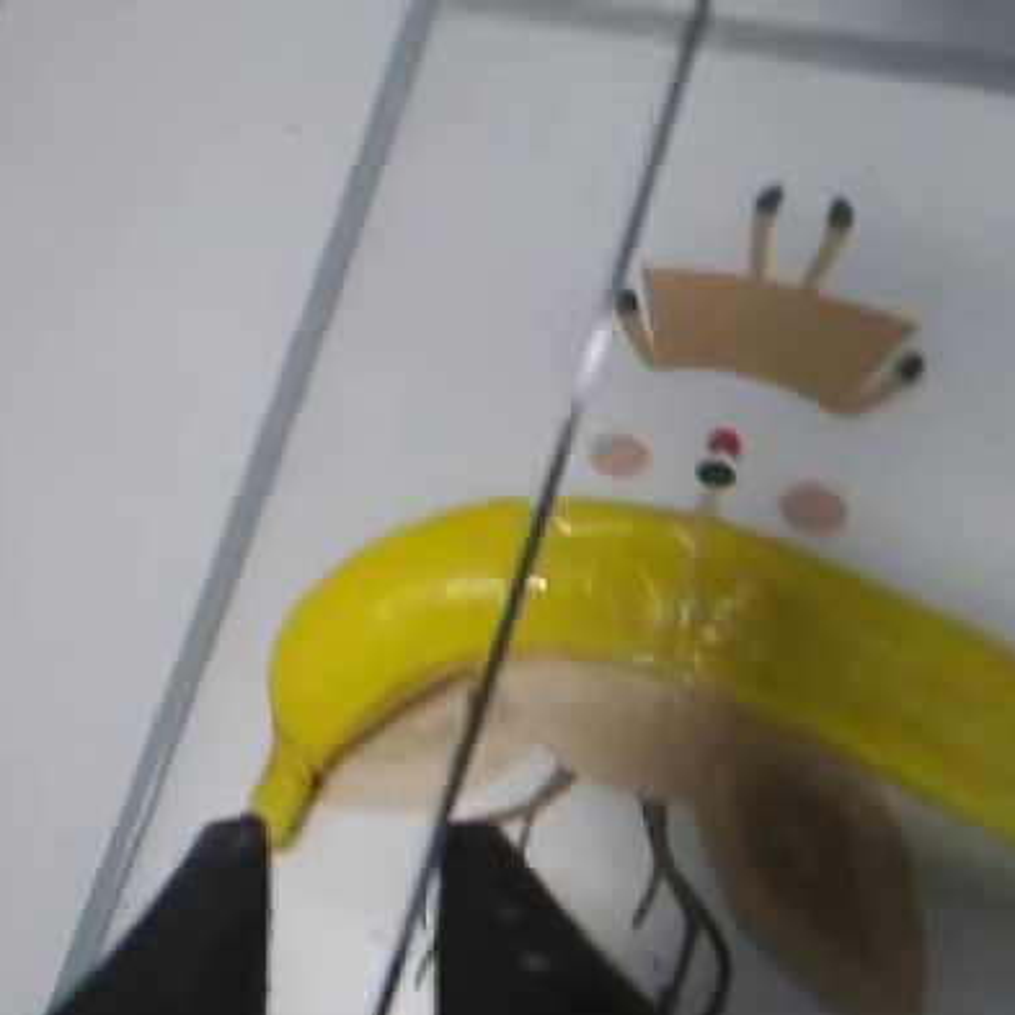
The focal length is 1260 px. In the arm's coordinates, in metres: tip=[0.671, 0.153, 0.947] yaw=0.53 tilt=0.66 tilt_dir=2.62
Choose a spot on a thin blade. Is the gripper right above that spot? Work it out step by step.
Thin blade: at (528, 553)
Going straight down, the gripper lands at: (623, 883)
Gap right in the picture: about -0.016 m
Gap up in the picture: about 0.071 m
Picture right, in the arm's axes = (cos(yaw), sin(yaw)) = (cos(0.53), sin(0.53)) = (0.863, 0.506)
Picture up, in the arm's axes = (-sin(yaw), cos(yaw)) = (-0.506, 0.863)
Move = gap right * picture right + gap up * picture up = -0.016 * (0.863, 0.506) + 0.071 * (-0.506, 0.863) = (-0.050, 0.053) m
Goal = tip + move = (0.671, 0.153) + (-0.050, 0.053) = (0.621, 0.206) m
Length of the move = sqrt((-0.050)^2 + 0.053^2) = 0.073 m
Lined up (within 0.02 m)? 0.073 >= 0.02, so no
